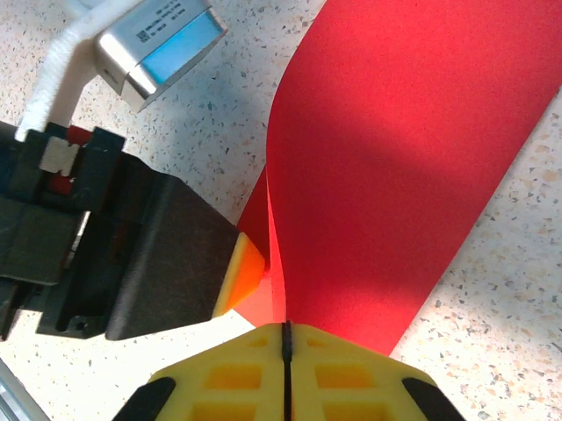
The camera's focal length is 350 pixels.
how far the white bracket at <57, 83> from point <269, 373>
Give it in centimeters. 10.4 cm
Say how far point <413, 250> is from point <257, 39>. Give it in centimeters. 13.5 cm
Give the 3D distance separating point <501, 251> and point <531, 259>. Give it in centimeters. 1.0 cm
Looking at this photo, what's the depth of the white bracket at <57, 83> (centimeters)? 10.4 cm
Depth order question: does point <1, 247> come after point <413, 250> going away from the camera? no
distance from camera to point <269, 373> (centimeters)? 6.5 cm
